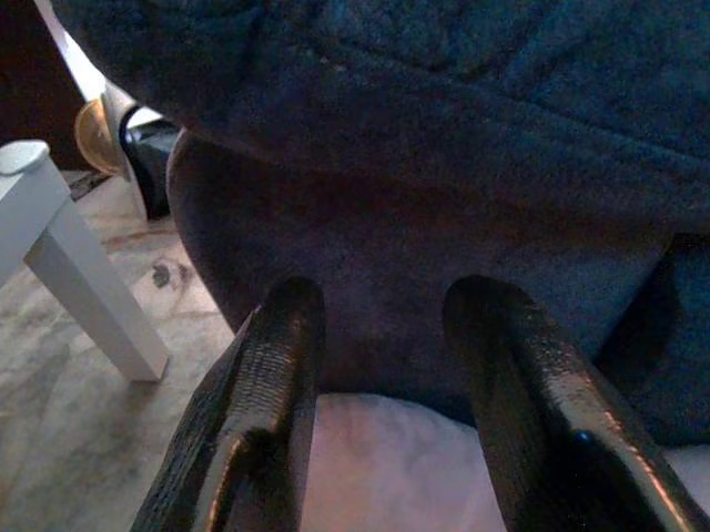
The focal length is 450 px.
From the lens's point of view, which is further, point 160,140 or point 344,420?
point 160,140

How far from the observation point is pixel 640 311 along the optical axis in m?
0.23

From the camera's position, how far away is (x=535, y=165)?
0.351 feet

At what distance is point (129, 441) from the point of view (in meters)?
0.57

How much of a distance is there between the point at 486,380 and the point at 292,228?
0.383ft

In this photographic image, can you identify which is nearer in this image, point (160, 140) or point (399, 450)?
point (399, 450)

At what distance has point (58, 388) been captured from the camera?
0.63 meters

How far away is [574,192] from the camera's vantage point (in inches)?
4.42

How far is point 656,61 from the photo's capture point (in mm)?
93

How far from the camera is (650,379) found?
241 millimetres

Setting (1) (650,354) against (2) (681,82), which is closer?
(2) (681,82)

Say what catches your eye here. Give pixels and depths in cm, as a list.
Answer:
- pillow (378, 464): 23.8 cm

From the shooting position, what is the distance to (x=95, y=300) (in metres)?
0.49

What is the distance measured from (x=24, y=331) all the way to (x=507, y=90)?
2.713 feet

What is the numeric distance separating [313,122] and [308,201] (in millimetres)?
61

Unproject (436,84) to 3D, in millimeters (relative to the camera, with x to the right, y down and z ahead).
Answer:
(18, -40, 97)

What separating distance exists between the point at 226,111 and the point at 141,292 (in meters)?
0.70

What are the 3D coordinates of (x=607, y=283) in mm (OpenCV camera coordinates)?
(115, 7, 202)
